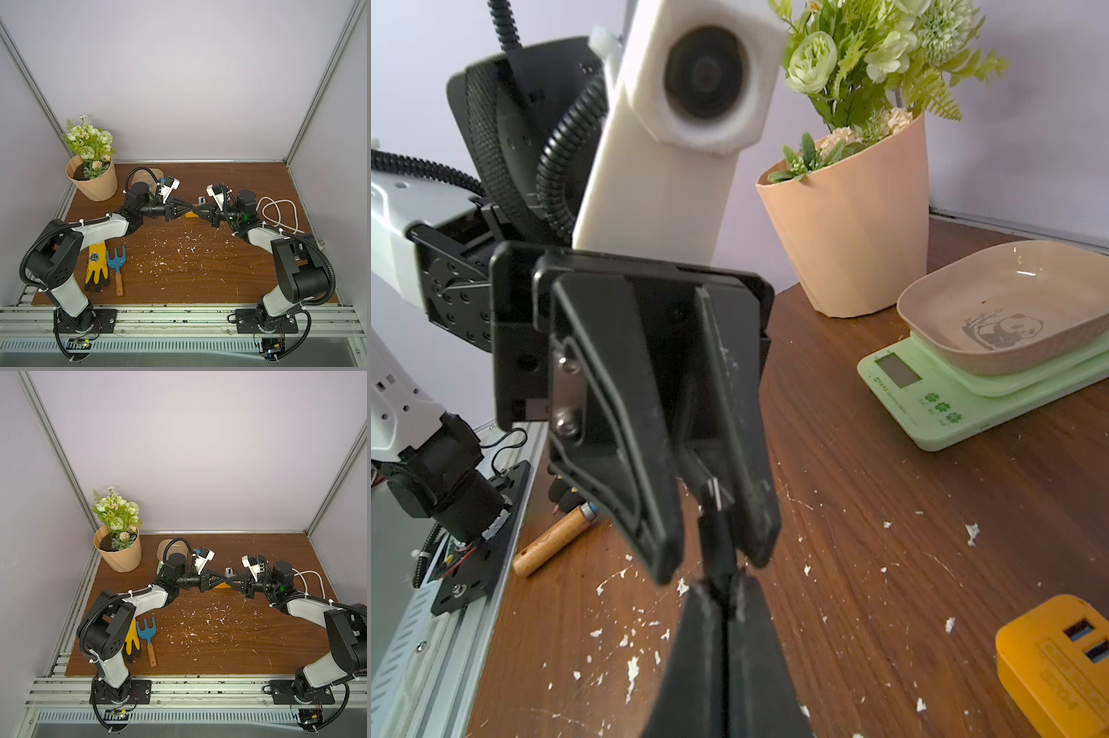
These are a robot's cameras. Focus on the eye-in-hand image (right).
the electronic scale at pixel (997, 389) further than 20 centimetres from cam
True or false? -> True
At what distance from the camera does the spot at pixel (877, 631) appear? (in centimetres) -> 25.7
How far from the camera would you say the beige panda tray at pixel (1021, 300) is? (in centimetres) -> 38.5
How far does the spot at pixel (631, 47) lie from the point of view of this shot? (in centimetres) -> 10.3
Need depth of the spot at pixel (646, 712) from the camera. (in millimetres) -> 268
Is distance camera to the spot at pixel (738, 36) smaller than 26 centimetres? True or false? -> True
